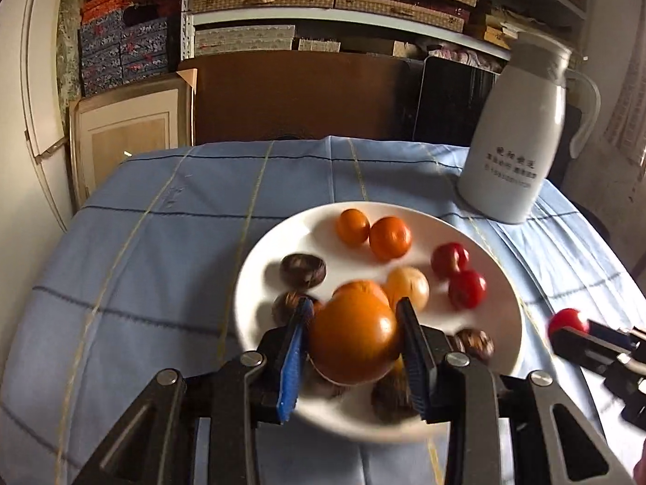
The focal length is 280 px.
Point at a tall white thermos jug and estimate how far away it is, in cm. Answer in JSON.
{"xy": [515, 141], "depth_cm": 33.9}
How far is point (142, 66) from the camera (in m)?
0.777
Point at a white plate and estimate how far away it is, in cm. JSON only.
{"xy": [310, 230], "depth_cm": 30.0}
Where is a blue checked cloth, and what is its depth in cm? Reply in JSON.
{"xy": [161, 270], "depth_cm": 25.4}
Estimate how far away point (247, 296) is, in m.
0.215
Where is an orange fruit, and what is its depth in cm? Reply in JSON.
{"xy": [389, 235], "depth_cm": 28.0}
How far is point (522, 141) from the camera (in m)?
0.334
